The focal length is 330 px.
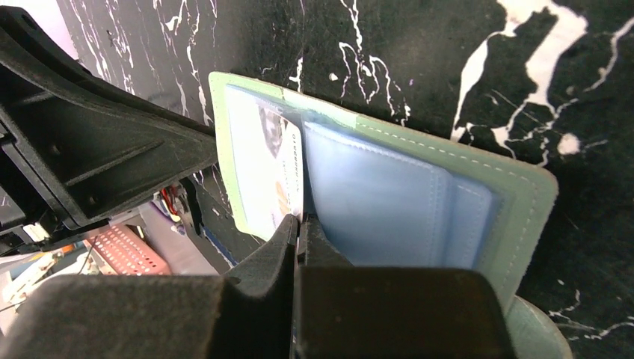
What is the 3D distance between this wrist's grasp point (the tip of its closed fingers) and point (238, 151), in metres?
0.06

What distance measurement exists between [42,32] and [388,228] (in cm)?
19.6

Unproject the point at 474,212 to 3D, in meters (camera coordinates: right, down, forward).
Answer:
(0.042, 0.008, 0.087)

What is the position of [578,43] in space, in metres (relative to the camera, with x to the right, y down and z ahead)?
(0.051, -0.027, 0.063)

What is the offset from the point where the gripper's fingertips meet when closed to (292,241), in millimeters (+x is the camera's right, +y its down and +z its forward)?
(0, 2, -43)

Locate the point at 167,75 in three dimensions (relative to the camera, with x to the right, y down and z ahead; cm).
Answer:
(-10.9, -7.8, 23.3)

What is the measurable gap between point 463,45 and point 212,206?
0.25 metres

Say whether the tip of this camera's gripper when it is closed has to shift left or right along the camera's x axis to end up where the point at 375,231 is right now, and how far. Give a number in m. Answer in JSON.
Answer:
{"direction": "right", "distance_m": 0.028}

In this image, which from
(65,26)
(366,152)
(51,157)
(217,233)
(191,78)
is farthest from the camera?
(65,26)

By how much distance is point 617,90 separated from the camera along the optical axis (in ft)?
0.20

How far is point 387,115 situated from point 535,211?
49 mm

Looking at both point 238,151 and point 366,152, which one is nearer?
point 366,152

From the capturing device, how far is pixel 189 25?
0.18 metres

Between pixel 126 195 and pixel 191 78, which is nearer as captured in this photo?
pixel 126 195

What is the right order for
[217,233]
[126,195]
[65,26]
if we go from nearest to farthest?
[126,195]
[217,233]
[65,26]

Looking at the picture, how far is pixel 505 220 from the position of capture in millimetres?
83

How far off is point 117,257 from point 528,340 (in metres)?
0.77

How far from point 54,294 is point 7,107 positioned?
149mm

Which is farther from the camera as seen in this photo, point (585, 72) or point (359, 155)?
point (359, 155)

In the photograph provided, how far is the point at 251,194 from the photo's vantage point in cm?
18.2

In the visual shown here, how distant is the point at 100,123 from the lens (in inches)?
6.13

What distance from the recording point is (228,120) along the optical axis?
0.17 m

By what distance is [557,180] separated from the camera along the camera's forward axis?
75 millimetres

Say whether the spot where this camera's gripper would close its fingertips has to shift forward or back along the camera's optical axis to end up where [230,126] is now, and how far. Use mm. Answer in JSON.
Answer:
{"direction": "forward", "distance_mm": 21}

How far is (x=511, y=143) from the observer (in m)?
0.08

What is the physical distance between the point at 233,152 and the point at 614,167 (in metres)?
0.15

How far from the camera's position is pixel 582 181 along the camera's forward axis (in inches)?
2.80
